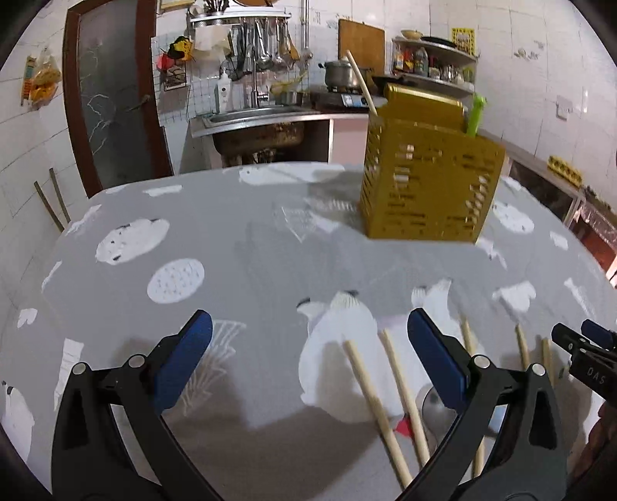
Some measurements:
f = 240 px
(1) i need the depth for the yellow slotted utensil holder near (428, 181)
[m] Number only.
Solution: 0.211
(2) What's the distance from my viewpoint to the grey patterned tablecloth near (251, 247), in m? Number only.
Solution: 0.241
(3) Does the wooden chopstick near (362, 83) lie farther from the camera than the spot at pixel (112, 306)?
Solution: Yes.
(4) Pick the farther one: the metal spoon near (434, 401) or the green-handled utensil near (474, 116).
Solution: green-handled utensil
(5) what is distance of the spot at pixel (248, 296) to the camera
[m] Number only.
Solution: 0.193
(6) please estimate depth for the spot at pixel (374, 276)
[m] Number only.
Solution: 0.212
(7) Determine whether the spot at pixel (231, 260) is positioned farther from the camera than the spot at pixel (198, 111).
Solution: No.
